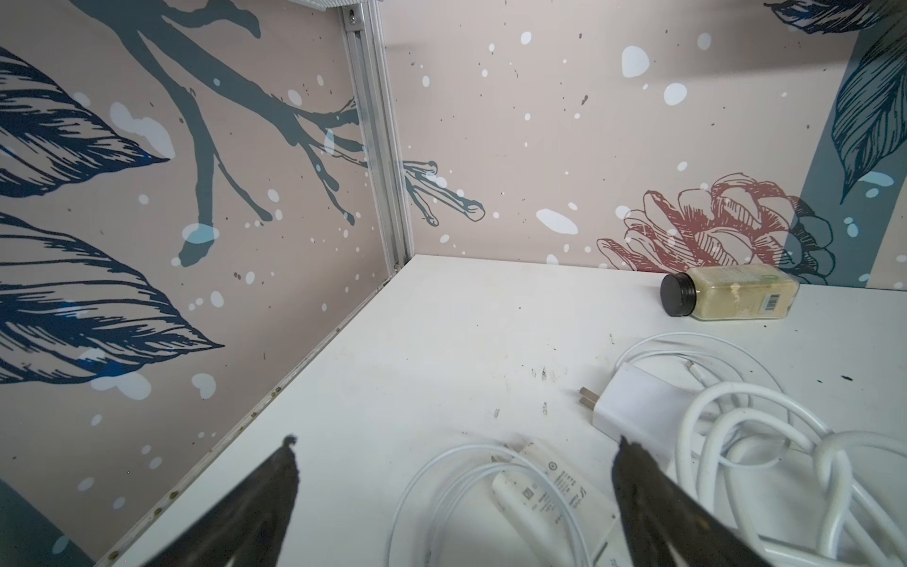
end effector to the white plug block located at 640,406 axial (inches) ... 4
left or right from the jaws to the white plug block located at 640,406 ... right
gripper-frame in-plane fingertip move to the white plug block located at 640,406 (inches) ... 5 right, 3 down
